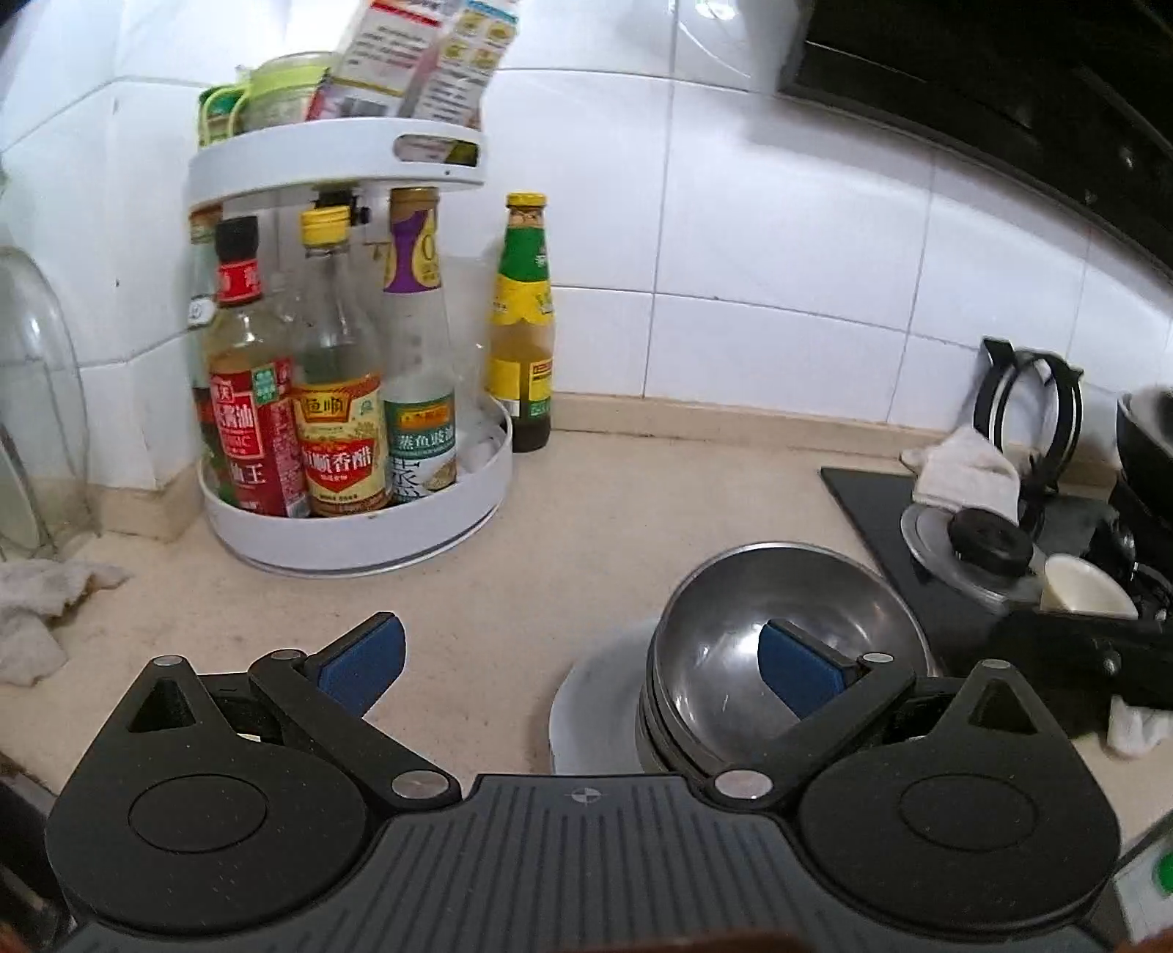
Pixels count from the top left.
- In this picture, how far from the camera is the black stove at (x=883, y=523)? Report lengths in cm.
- 48.6 centimetres
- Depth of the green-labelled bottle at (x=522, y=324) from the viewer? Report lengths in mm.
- 501 millimetres
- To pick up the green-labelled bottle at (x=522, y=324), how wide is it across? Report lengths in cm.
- 6.1 centimetres
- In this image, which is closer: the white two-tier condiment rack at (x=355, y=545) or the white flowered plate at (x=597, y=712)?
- The white flowered plate
